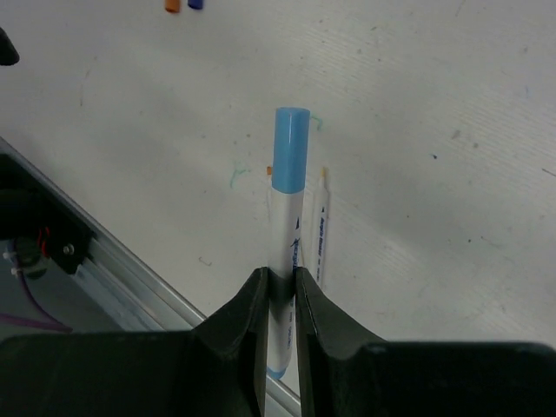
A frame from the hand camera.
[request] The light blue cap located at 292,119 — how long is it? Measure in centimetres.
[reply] 3.1
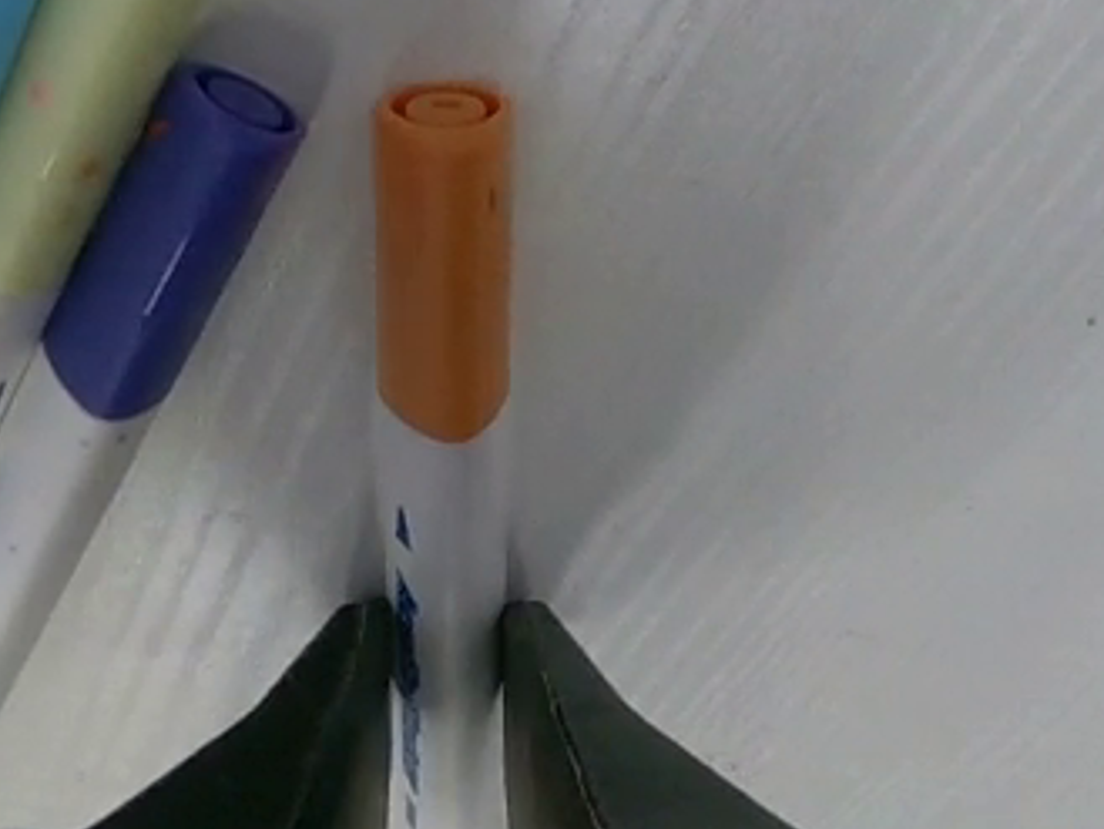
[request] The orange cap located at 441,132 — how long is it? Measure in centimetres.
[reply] 3.3
